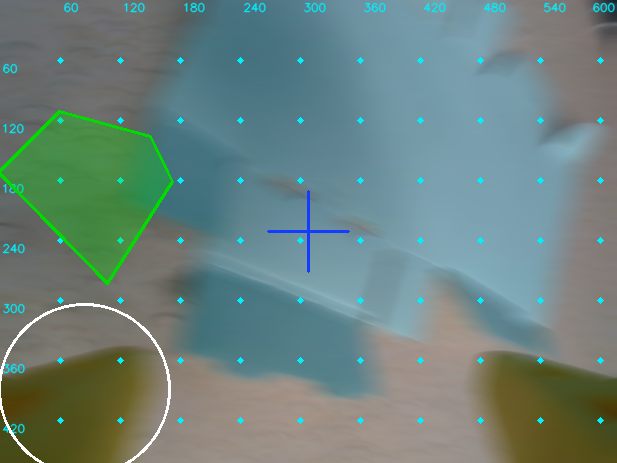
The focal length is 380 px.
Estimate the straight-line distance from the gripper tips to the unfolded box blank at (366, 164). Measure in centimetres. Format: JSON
{"value_cm": 13.2}
